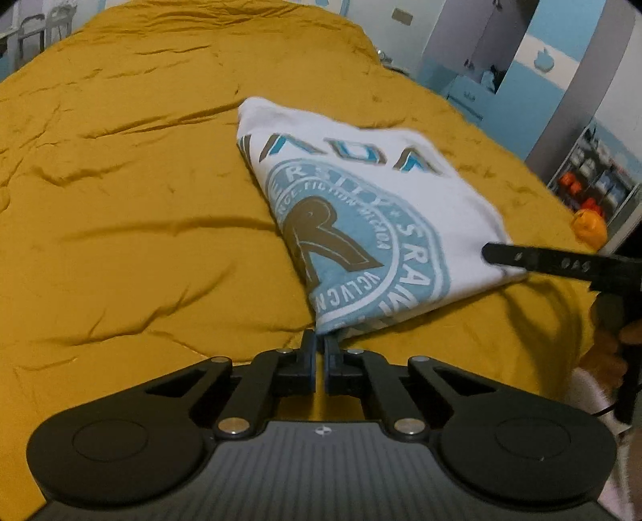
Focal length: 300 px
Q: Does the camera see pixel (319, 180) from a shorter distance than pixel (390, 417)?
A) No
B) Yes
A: A) No
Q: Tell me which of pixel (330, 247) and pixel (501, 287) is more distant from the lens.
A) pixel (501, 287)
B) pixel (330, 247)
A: A) pixel (501, 287)
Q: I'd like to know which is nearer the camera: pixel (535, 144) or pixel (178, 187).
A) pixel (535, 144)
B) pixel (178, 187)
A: B) pixel (178, 187)
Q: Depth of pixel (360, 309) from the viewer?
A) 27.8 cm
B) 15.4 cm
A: B) 15.4 cm
